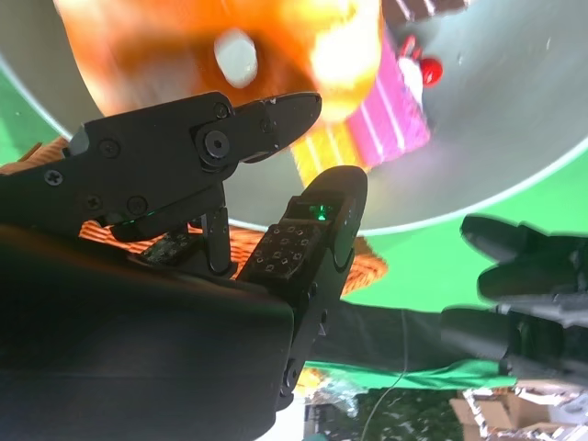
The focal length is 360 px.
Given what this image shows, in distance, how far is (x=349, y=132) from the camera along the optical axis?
18.7 cm

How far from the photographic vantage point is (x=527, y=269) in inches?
6.45

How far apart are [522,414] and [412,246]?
1740 millimetres

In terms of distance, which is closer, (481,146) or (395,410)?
(481,146)

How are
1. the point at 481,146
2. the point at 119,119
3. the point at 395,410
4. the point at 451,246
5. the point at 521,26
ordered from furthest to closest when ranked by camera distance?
the point at 395,410, the point at 451,246, the point at 481,146, the point at 521,26, the point at 119,119

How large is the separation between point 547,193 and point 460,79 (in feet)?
0.69

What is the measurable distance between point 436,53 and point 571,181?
21.8 cm

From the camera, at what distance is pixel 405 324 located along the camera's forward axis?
0.97 metres

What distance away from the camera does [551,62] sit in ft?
0.47

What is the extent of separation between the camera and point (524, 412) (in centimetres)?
163.6

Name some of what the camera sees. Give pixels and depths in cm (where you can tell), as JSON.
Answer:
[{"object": "bread", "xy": [184, 46]}, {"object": "bowl", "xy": [514, 109], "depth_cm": 16.4}]

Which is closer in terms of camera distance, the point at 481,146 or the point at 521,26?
the point at 521,26

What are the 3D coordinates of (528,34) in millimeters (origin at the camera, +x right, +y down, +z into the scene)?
(97, -78, 149)

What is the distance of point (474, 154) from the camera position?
183 mm

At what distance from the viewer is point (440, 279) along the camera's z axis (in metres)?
0.54

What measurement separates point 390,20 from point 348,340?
86.9 centimetres

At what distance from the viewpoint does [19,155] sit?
1.031ft

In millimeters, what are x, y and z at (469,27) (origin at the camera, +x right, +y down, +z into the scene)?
(81, -92, 169)
